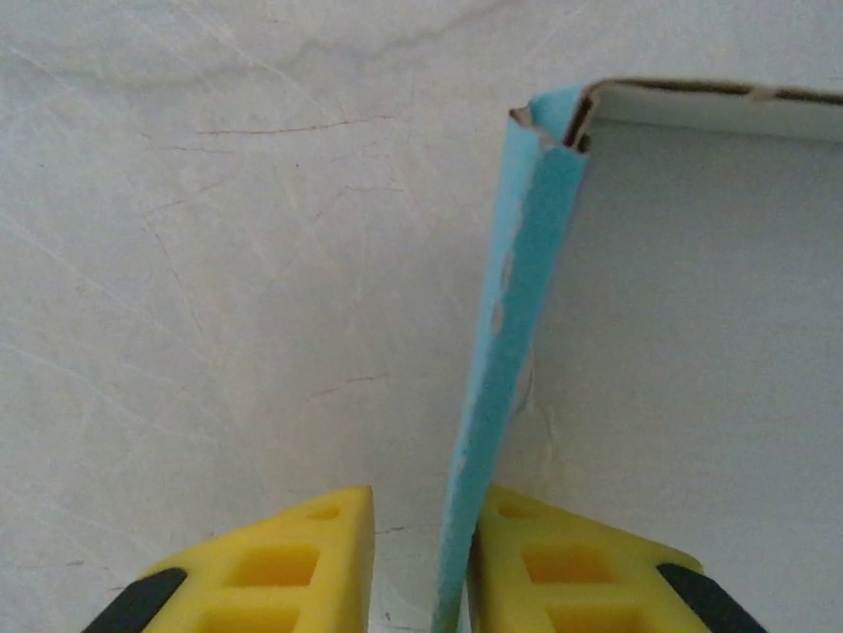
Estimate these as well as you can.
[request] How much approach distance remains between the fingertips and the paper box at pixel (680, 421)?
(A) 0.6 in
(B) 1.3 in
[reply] B
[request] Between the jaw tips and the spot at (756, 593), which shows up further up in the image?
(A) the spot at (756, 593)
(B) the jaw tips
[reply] B
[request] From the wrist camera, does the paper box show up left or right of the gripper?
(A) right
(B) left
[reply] A
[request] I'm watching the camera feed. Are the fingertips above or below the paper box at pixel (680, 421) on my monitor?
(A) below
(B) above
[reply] A
